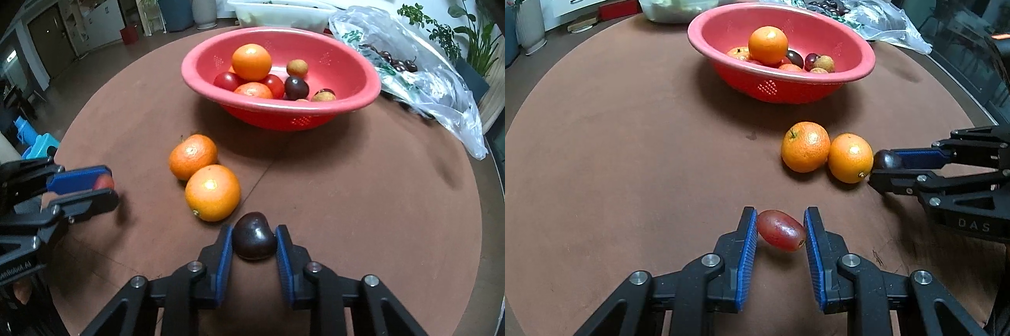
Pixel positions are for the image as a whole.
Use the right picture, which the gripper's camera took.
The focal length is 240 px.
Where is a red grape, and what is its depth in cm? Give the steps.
Position in the image: (780, 230)
Opposite edges: (772, 246), (788, 214)
Size in pixels = sqrt((788 - 772)^2 + (246 - 214)^2) = 36 px
Physical size: about 1.8 cm
Depth = focal length * physical size / size in pixels = 240 * 1.8 / 36 = 12.0 cm
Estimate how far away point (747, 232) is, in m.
0.101
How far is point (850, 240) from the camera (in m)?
0.155
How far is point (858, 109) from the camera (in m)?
0.254
